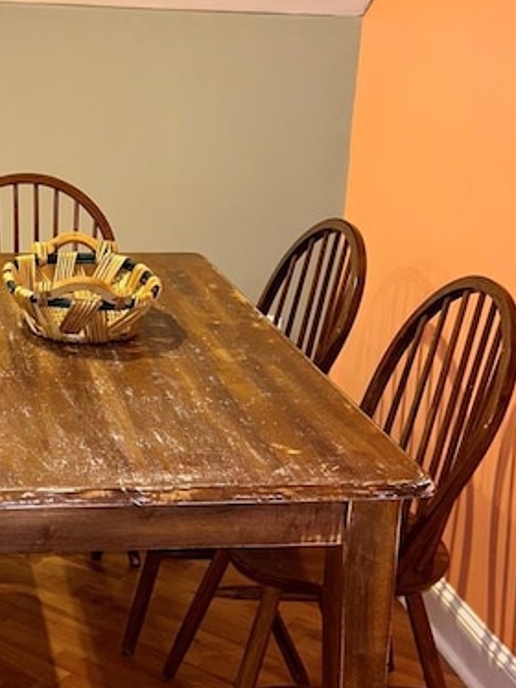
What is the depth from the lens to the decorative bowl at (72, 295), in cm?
196.4
